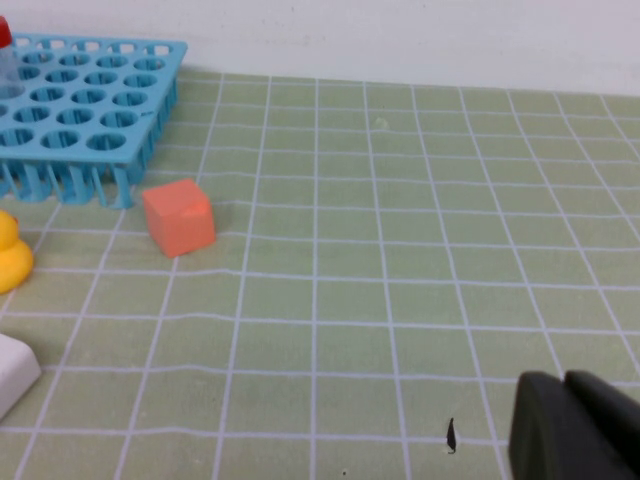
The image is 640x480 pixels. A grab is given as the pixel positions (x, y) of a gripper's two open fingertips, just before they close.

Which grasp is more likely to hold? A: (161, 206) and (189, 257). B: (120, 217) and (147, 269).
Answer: A

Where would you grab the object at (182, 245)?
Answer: [[138, 242], [219, 215]]

